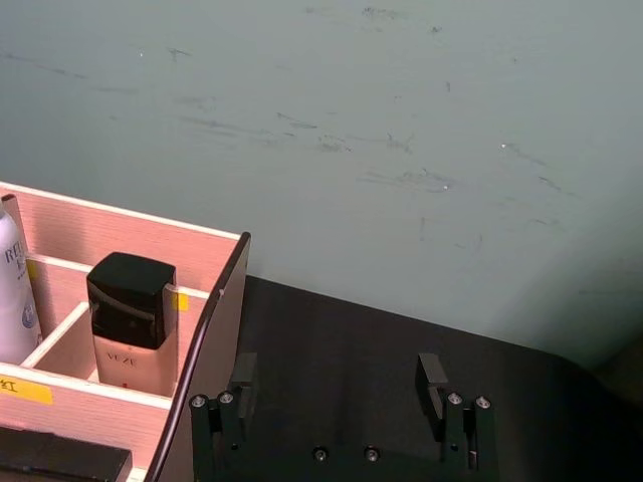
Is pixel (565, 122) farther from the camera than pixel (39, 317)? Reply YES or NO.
YES
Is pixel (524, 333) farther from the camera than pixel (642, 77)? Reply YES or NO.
YES
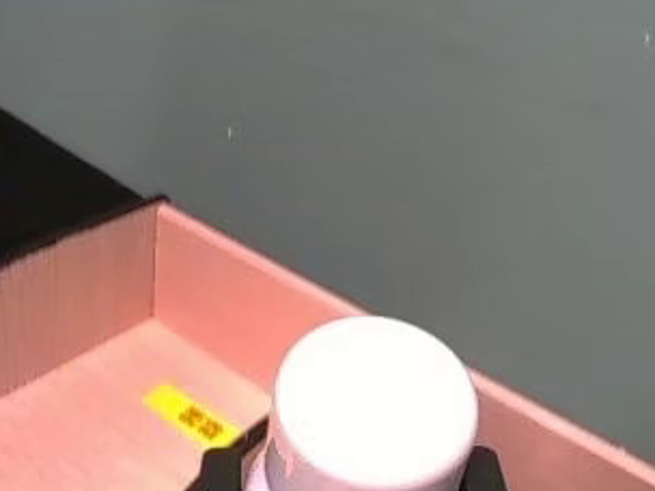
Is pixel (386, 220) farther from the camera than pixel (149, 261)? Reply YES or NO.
YES
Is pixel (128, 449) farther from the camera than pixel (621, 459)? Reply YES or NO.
YES
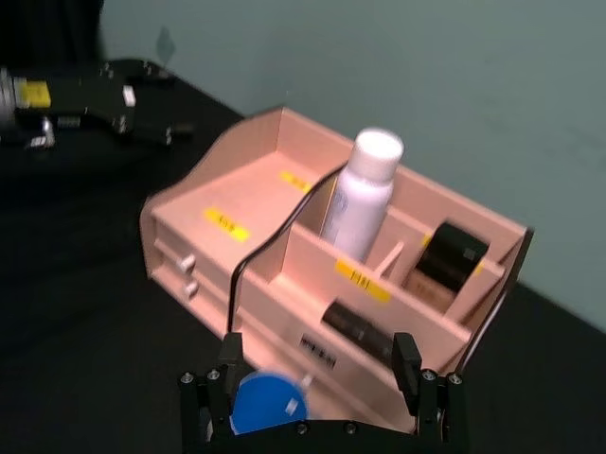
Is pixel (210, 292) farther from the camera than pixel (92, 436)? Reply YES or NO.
YES
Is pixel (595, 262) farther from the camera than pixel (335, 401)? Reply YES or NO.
YES
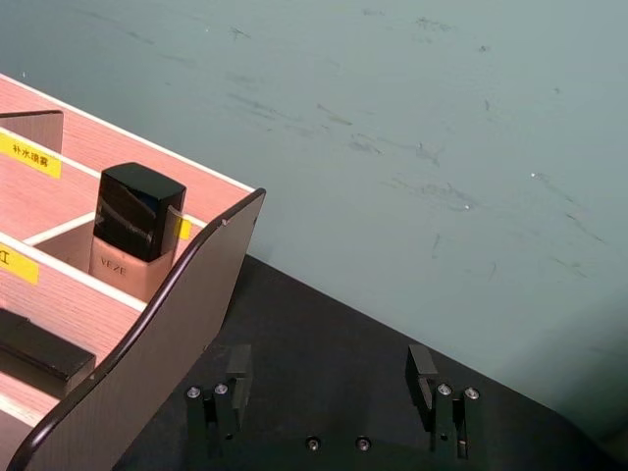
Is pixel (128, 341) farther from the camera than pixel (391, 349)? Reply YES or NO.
NO
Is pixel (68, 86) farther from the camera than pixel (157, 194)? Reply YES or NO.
YES
